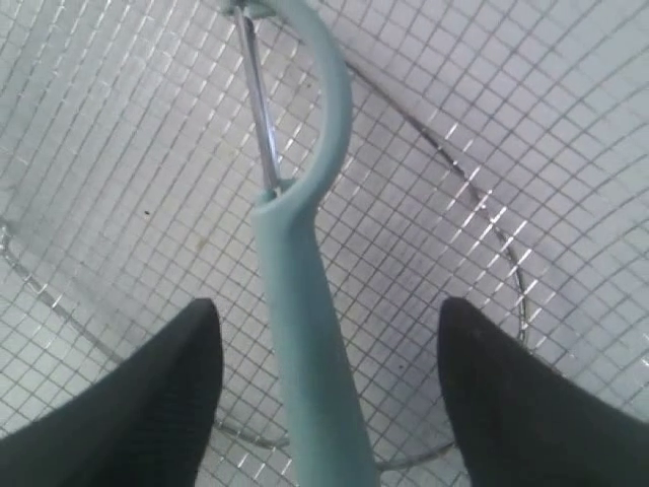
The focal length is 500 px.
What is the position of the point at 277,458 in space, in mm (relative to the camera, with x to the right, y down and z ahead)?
(-16, 81, 172)

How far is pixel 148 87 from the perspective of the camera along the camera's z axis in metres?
0.165

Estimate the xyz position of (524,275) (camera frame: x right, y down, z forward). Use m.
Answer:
(0.061, 0.017, 0.153)

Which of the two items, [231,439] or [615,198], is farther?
[231,439]

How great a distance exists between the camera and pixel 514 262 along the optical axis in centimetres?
15.3

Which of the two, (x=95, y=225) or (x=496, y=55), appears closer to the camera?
(x=496, y=55)

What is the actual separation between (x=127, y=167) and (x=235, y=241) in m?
0.045

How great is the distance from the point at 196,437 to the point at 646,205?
136mm

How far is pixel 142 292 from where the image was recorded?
17.3cm

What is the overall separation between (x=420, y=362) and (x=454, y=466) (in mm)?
36

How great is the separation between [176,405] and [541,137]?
0.120m

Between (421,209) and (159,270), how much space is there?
0.295 ft

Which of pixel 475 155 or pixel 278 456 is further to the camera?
pixel 278 456

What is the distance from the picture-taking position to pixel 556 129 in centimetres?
14.6

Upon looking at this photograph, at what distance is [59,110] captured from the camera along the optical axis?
6.72 inches

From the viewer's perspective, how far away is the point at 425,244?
15.7 cm

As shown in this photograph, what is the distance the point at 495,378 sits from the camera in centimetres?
8.5

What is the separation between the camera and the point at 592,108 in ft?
0.475

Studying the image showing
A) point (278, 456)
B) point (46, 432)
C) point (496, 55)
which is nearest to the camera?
point (46, 432)

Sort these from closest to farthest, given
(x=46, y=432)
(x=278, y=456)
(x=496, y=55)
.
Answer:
(x=46, y=432) → (x=496, y=55) → (x=278, y=456)

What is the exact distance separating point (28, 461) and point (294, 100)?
0.119m

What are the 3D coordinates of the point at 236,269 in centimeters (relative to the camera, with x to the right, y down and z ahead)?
(-2.9, 1.6, 16.6)

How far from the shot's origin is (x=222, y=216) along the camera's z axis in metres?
0.165
